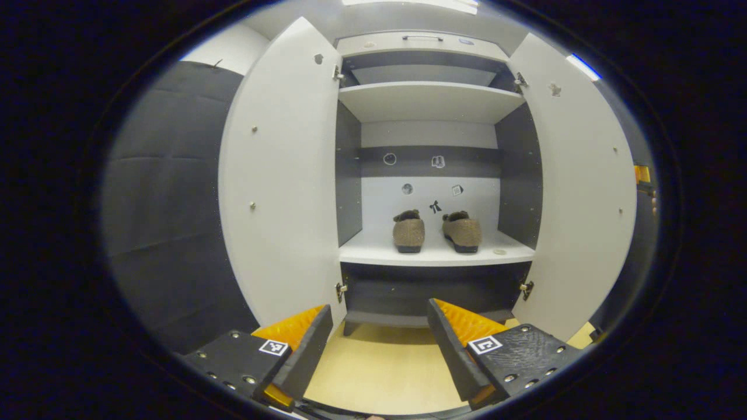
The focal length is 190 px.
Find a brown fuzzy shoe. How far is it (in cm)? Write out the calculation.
Location: (408, 226)
Edge pixels: (393, 232), (423, 230)
Apparent size = sqrt((423 - 393)^2 + (232 - 230)^2) = 30 px
Physical size: about 7.1 cm
Depth = focal length * physical size / apparent size = 190 * 7.1 / 30 = 45.0 cm
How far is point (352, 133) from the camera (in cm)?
54.1
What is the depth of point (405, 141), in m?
0.607
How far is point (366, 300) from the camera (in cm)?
52.1
